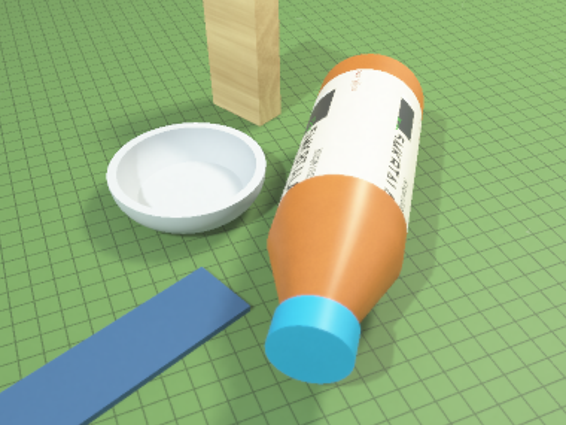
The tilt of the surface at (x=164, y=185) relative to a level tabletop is 0°.
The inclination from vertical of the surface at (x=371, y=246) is 44°.
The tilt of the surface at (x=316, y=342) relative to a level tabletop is 90°.
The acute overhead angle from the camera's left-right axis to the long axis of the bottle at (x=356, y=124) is 77°.
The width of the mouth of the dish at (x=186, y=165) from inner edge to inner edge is 0.065 meters.
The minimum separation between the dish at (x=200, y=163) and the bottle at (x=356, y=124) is 0.016 meters.
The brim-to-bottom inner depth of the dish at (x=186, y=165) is 0.016 meters.
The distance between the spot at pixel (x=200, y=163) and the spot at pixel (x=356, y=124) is 0.098 meters.
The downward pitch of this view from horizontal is 40°.
